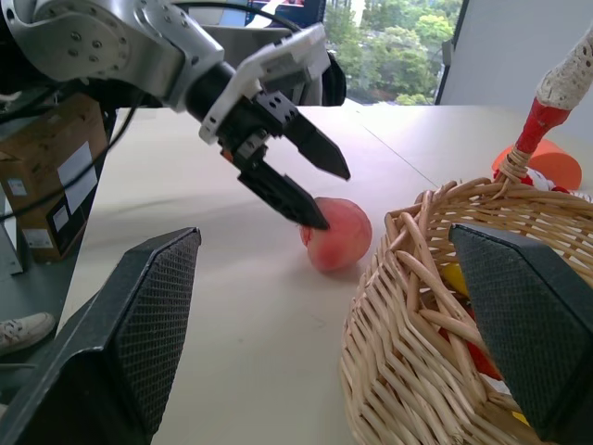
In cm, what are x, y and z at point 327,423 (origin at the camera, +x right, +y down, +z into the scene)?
(1.9, 10.8, 19.6)

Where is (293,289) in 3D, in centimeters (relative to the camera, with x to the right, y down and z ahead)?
(0.1, 5.1, 27.9)

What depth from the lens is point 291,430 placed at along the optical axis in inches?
7.53

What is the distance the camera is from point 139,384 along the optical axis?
0.207 ft

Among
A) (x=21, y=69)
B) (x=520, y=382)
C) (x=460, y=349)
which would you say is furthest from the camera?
(x=21, y=69)

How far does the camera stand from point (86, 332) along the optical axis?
5.8 cm

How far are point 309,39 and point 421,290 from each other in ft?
0.53

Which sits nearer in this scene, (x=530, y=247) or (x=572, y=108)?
(x=530, y=247)

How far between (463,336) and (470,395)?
18 millimetres

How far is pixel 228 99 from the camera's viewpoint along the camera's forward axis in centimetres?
24.4

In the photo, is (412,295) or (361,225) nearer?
(412,295)

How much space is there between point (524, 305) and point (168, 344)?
0.07 meters

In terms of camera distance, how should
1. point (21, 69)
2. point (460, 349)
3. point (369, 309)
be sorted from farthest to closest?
1. point (21, 69)
2. point (369, 309)
3. point (460, 349)

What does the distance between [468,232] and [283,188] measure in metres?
0.18

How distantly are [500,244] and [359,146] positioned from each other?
486 mm

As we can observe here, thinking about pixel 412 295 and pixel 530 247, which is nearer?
pixel 530 247

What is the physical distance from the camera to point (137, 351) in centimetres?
6.3

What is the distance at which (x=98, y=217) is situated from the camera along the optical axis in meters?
0.34

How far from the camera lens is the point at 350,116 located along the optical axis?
2.221ft

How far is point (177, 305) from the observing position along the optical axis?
83mm

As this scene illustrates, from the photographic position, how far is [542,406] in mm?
68

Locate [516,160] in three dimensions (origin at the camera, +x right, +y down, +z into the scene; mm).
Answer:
(137, -37, 224)

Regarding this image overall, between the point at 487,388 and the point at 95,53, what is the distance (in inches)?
10.99
